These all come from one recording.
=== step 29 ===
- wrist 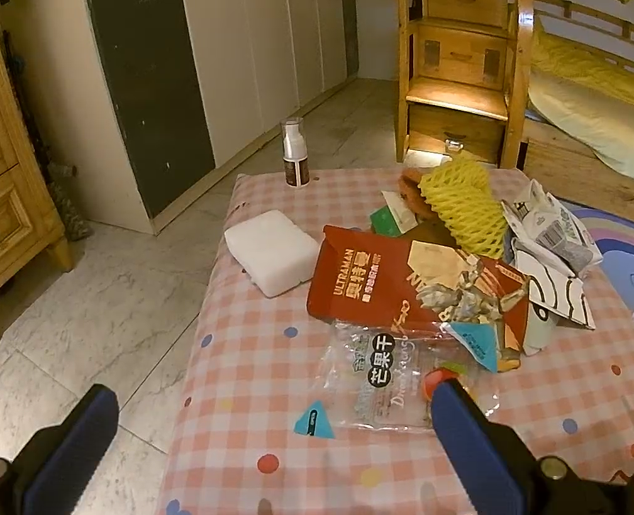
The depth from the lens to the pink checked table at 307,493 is 22 cm.
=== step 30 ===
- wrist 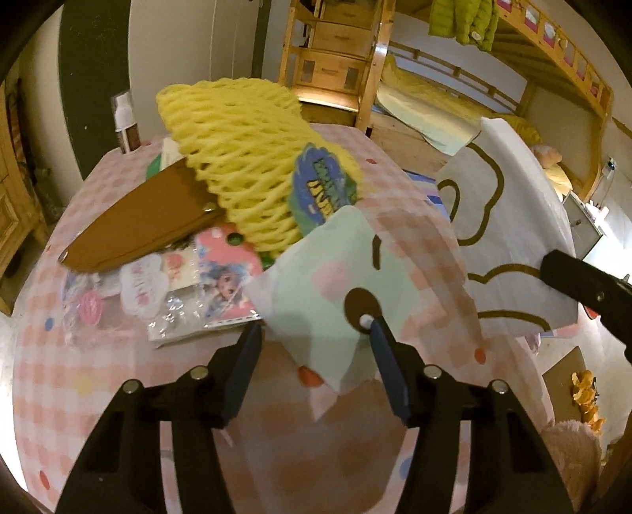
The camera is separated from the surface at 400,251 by 18 cm.
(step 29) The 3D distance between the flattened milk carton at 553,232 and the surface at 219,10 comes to 136 cm.
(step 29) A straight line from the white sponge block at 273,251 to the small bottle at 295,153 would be 19 cm long.
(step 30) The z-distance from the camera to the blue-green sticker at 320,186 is 13 cm.
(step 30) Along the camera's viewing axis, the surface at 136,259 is 11 cm out.
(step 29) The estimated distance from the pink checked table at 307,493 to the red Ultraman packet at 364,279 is 18 cm.
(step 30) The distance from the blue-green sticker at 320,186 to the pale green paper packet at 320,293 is 6 cm.
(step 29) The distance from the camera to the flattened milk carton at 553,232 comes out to 32 cm.
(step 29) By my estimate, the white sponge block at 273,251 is 38 cm from the camera.
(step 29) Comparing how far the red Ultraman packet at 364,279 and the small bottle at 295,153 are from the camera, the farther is the small bottle.
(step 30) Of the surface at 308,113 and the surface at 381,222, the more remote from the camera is the surface at 308,113.
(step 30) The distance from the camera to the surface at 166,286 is 11 cm.
